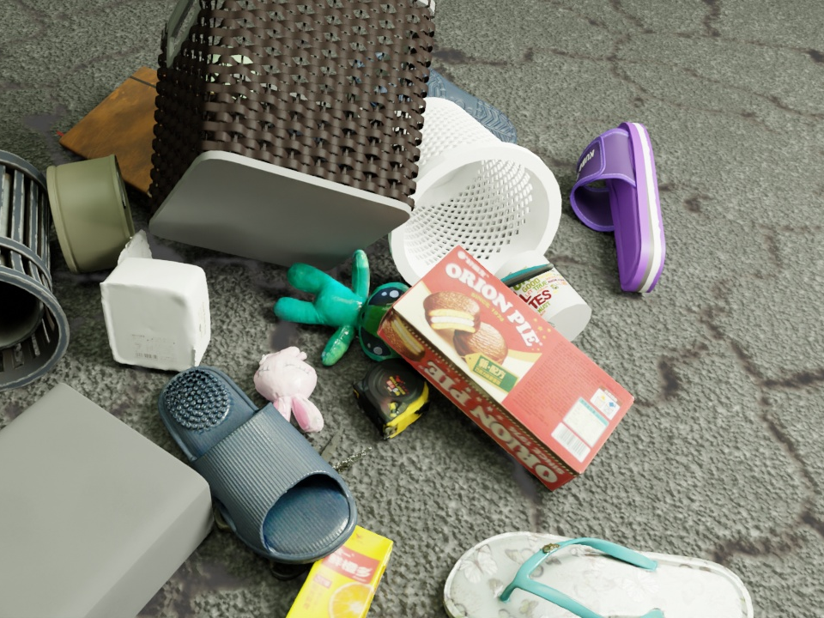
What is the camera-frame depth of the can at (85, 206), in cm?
89.7
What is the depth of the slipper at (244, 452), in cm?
71.0
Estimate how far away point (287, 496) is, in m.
0.728
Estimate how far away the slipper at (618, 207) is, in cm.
98.6
